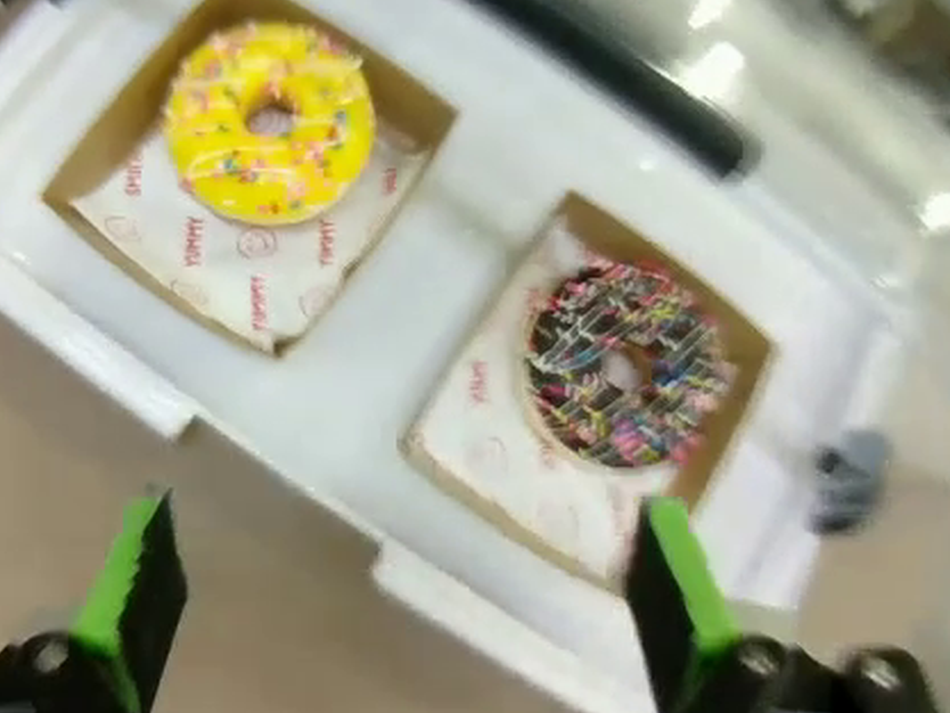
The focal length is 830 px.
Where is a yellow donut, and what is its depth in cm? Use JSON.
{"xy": [251, 176], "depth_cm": 34.2}
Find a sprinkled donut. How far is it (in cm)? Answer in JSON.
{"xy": [625, 310], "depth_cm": 34.4}
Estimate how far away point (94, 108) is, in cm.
37.2
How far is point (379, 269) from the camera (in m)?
0.37
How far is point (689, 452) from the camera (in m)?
0.36
